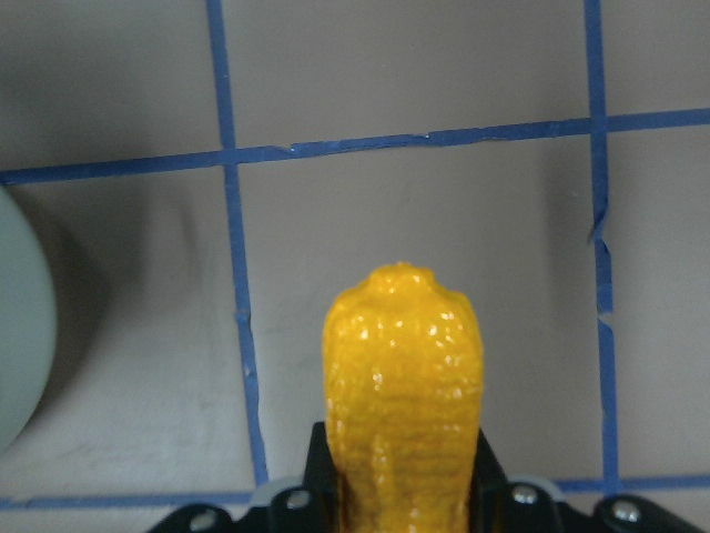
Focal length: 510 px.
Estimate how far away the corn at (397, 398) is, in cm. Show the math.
Physical size ≈ 4.1 cm
Opposite edges: (326, 398), (479, 398)
Size in the image = 479 - 326 = 153 px
Depth = focal length · physical size / size in the image = 510 · 4.1 / 153 = 13.7 cm
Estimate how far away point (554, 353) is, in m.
0.369
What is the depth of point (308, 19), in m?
0.358
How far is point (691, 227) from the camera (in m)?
0.353
